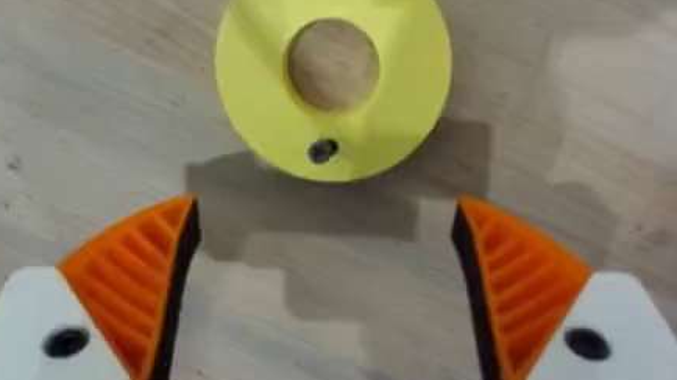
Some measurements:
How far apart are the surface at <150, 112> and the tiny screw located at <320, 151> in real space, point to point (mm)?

81

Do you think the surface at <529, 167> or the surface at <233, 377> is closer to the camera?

surface at <529, 167>

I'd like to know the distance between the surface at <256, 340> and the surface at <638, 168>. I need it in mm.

184

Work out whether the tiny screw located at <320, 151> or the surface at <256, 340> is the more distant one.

surface at <256, 340>

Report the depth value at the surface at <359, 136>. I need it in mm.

224

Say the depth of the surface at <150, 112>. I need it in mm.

243

